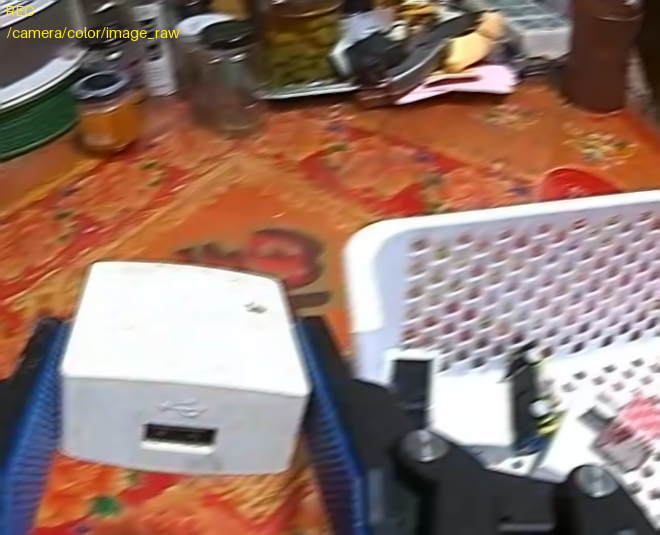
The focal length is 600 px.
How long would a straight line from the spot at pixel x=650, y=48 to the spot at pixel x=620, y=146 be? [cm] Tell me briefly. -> I get 57.5 centimeters.
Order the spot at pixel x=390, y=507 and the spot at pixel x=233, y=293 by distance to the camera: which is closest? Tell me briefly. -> The spot at pixel x=390, y=507 is closest.
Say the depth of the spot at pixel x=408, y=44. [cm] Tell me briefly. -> It's roughly 64.1 centimeters from the lens.
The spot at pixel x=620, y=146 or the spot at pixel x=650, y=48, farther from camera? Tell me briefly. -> The spot at pixel x=650, y=48, I'd say.
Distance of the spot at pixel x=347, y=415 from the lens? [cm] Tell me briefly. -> The depth is 9.3 centimeters.
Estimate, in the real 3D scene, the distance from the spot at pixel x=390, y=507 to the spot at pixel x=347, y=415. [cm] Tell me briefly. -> They're about 2.0 centimeters apart.
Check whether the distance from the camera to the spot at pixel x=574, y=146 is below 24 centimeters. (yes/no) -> no
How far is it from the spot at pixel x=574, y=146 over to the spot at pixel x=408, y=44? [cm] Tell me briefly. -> Roughly 22.0 centimeters in a straight line.
